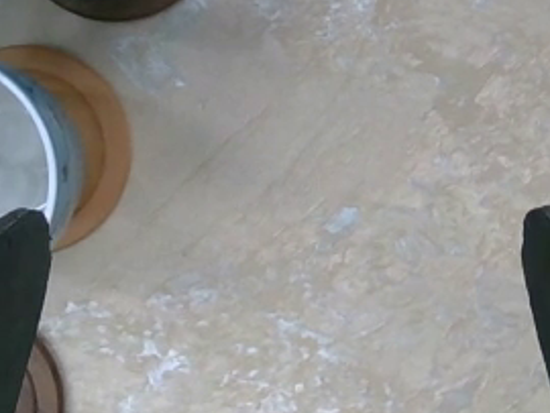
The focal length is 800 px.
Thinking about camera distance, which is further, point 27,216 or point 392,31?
point 392,31

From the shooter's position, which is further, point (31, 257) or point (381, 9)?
point (381, 9)

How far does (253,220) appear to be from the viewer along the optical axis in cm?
35.8

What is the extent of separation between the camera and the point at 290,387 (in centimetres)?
36.6

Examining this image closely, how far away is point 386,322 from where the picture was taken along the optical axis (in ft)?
1.199

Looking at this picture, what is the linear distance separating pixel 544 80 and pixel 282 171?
12.7 cm

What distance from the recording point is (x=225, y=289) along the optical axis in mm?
361

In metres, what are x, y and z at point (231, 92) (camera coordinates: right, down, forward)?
(-0.019, -0.051, 0.352)

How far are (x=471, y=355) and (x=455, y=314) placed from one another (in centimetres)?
2.0

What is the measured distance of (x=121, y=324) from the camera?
1.182 feet

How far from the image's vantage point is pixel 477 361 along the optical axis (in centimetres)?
36.9

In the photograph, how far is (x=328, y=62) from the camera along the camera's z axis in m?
0.353

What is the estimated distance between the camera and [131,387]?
1.192ft

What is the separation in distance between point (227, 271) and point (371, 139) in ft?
0.286

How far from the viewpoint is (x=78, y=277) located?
0.357 m

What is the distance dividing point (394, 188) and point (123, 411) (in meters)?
0.156

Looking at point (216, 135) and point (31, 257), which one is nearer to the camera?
point (31, 257)

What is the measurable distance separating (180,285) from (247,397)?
59 millimetres

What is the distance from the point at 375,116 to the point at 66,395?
184 millimetres

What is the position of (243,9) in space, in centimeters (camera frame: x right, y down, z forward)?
(-1.4, -8.7, 34.9)

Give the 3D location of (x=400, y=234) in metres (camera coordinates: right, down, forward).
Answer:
(0.056, 0.012, 0.362)
